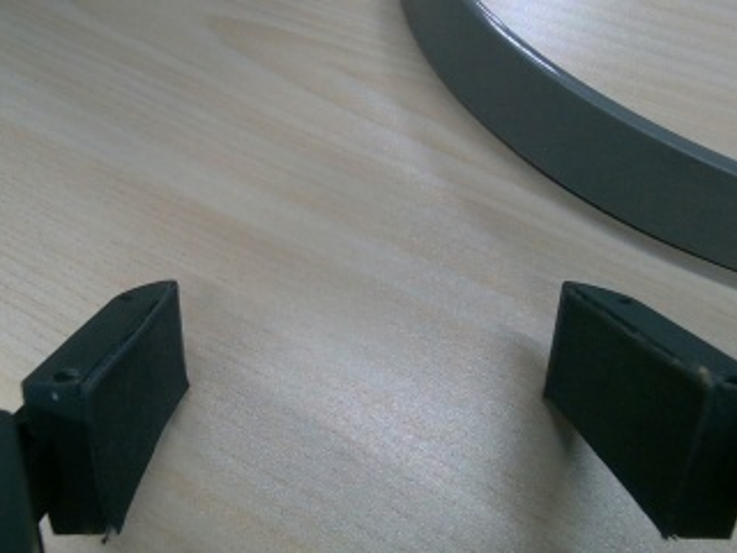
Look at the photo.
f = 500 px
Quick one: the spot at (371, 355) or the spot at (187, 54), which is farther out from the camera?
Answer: spot at (187, 54)
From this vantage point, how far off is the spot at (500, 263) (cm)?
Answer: 12.3
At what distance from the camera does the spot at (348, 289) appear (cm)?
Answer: 11.6
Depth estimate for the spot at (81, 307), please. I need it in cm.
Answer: 10.8
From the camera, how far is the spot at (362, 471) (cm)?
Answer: 9.7
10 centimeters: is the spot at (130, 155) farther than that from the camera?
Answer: Yes.
